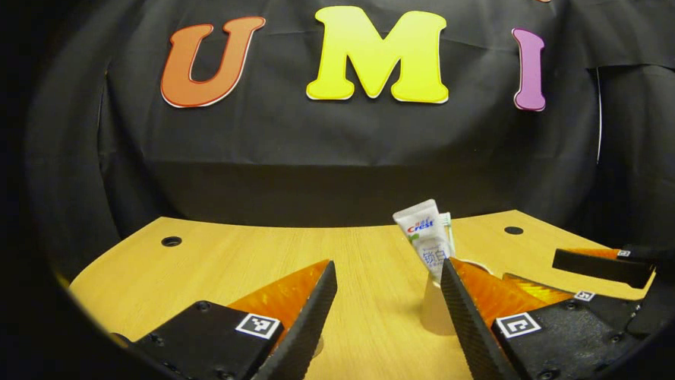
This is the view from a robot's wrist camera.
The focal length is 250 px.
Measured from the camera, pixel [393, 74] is 50.1 cm away.
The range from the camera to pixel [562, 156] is 52.7 cm.
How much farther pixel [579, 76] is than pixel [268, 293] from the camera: 32.6 cm.
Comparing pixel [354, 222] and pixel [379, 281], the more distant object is pixel [354, 222].
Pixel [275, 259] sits 43.6 cm from the camera.
